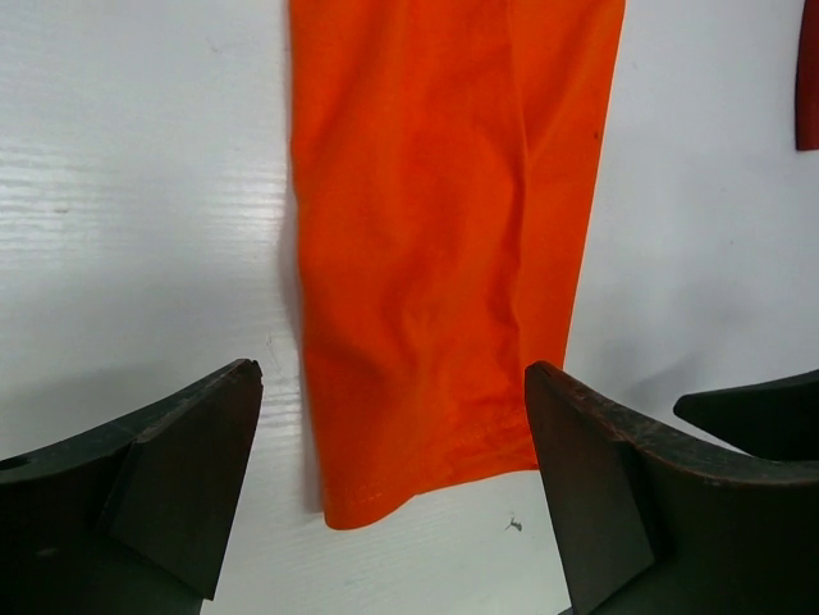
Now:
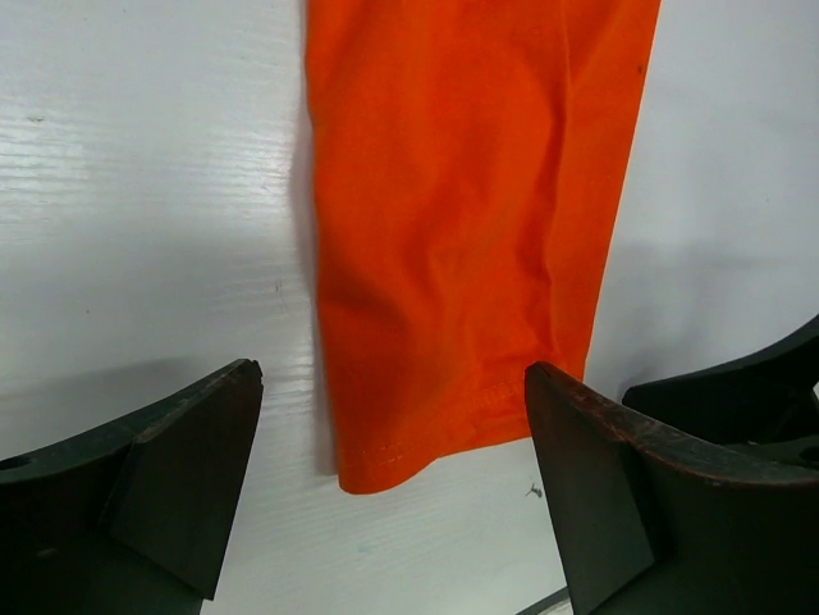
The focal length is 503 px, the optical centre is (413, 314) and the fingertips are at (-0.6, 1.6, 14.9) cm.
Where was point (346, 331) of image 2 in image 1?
[329, 380]
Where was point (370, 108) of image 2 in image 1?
[347, 188]
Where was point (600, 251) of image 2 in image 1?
[567, 300]
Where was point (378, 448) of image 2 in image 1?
[359, 487]
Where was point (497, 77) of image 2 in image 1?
[461, 153]
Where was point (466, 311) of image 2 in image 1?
[440, 359]
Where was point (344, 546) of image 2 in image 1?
[331, 580]
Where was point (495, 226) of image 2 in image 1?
[464, 282]
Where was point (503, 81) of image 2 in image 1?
[467, 155]
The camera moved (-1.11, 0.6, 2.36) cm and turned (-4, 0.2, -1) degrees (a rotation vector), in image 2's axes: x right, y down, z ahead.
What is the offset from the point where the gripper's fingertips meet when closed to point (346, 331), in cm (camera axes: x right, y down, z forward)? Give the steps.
Same point in image 1: (329, 380)
Lens distortion: small
With the camera's turn undone = (329, 380) rotated by (4, -0.2, 1) degrees = (327, 343)
Shift in x = 327 - 346 = -19 px
Pixels from centre = 327 - 413 = -86 px
Depth = (focal length * move right - pixels from centre * move ahead) / shift = (503 * (-1.11) - (-86) * 2.36) / (-19) = (-558.33 - (-202.96)) / (-19) = -355.37 / (-19) = 18.7 cm
Right of the camera = (x - centre x) * depth / focal length = (346 - 413) * 18.7 / 503 = -2.5 cm
Down from the camera = (y - centre y) * depth / focal length = (331 - 314) * 18.7 / 503 = 0.6 cm
From the fingertips = (right, down, depth) - fingertips = (-2.5, 0.6, 18.7) - (-0.6, 1.6, 14.9) = (-1.9, -1.0, 3.8) cm
Between the fingers? no
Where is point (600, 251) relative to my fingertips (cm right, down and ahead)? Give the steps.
Same point in image 1: (567, 300)
Lens distortion: small
With the camera's turn undone = (567, 300) rotated by (4, -0.2, 1) degrees = (566, 267)
Shift in x = 566 - 600 = -34 px
Pixels from centre = 566 - 413 = 153 px
Depth = (focal length * move right - pixels from centre * move ahead) / shift = (503 * (-1.11) - 153 * 2.36) / (-34) = (-558.33 - 361.08) / (-34) = -919.41 / (-34) = 27.0 cm
Right of the camera = (x - centre x) * depth / focal length = (600 - 413) * 27.0 / 503 = 10.0 cm
Down from the camera = (y - centre y) * depth / focal length = (251 - 314) * 27.0 / 503 = -3.4 cm
From the fingertips = (right, down, depth) - fingertips = (10.0, -3.4, 27.0) - (-0.6, 1.6, 14.9) = (10.6, -5.0, 12.1) cm
Between the fingers? no
